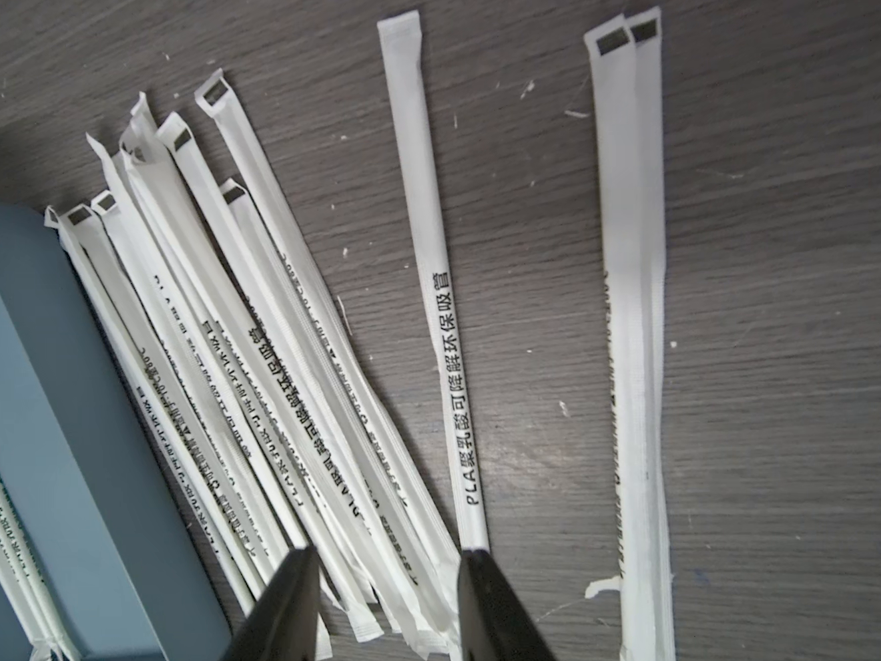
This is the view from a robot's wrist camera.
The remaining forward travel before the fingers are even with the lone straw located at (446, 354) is 3.5 inches.
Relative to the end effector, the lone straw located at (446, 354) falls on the right.
